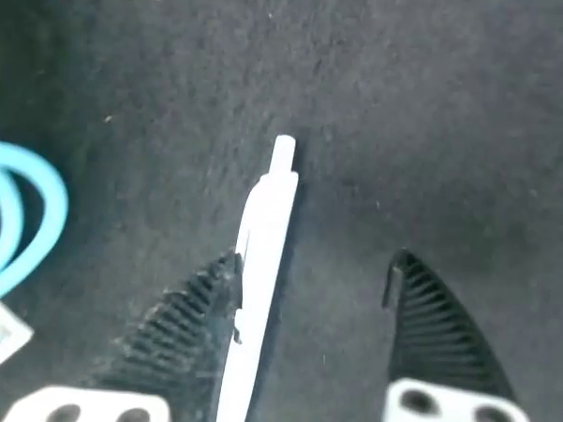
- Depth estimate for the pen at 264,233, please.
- 5.2 inches
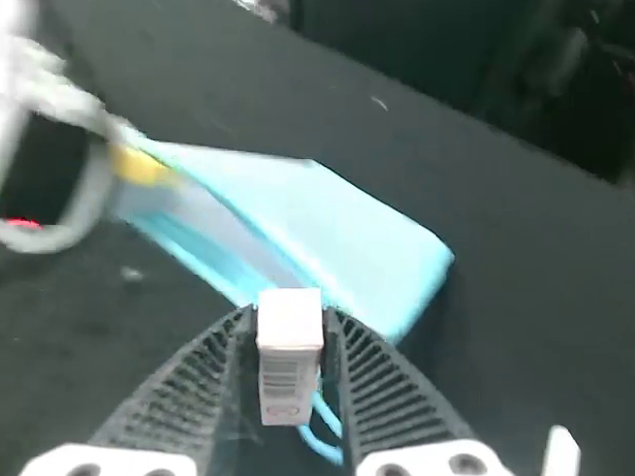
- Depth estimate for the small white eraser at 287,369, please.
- 5.0 inches
